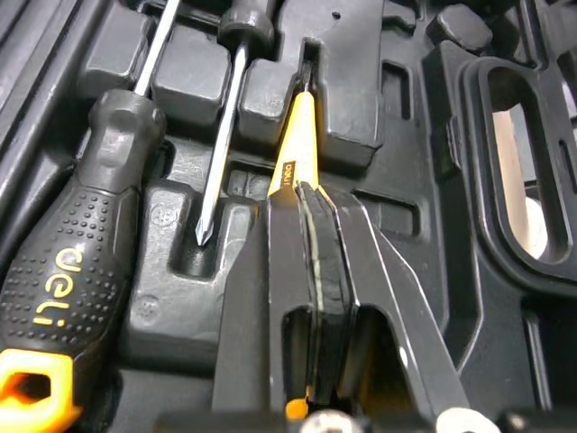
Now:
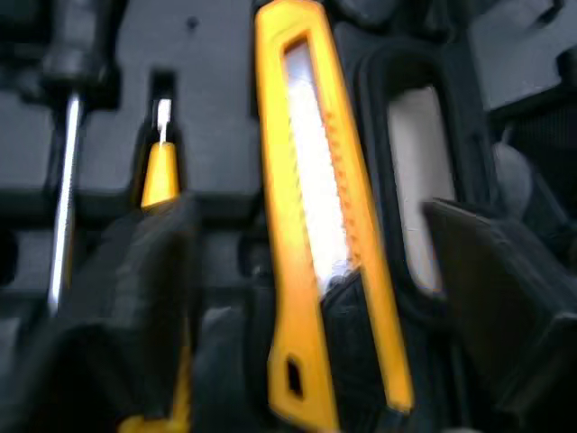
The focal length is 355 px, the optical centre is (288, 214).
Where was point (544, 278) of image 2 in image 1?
on the gripper
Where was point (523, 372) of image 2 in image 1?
on the gripper
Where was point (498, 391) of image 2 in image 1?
on the gripper
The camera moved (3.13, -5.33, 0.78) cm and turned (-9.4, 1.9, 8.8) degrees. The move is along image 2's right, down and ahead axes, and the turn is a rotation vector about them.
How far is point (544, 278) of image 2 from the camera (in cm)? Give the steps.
Same point in image 1: it moves with the camera, so can't triangulate
Depth ≈ 6.0 cm
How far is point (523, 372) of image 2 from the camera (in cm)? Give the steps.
Same point in image 1: it moves with the camera, so can't triangulate
Depth ≈ 6.3 cm
